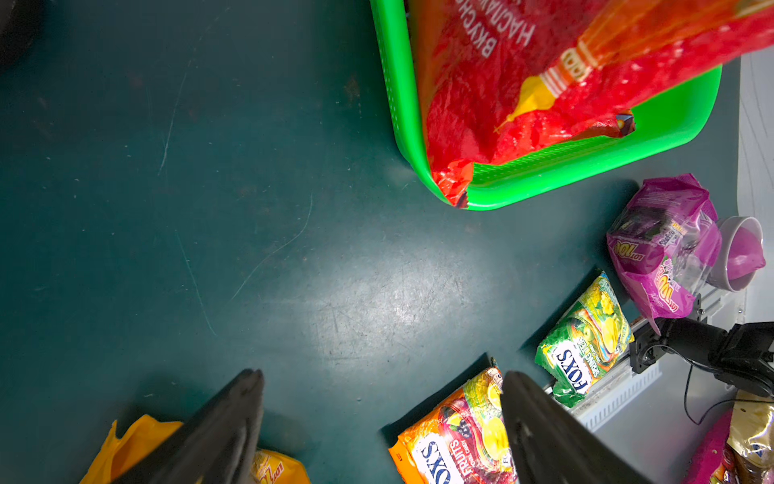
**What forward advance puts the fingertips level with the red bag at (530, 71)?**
About 8.4 cm, forward only.

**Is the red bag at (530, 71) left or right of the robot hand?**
Right.

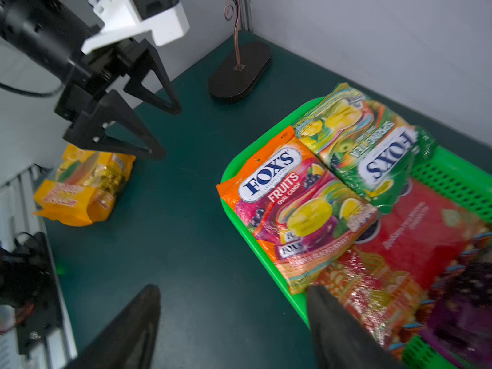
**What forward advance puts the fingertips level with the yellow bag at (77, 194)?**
About 29.1 cm, forward only.

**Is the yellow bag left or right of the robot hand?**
Left.

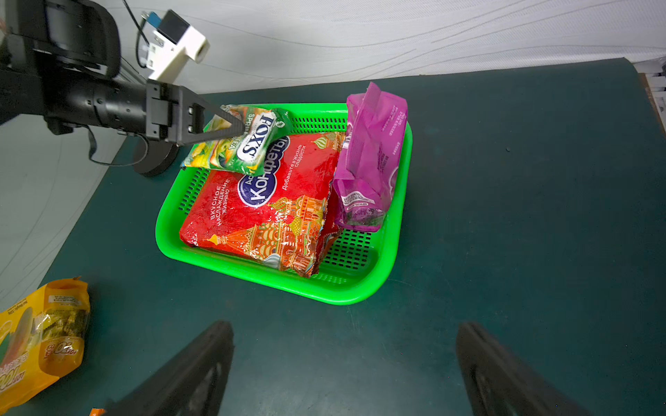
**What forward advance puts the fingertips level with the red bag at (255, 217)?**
About 23.6 cm, forward only.

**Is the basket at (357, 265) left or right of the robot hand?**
Right.

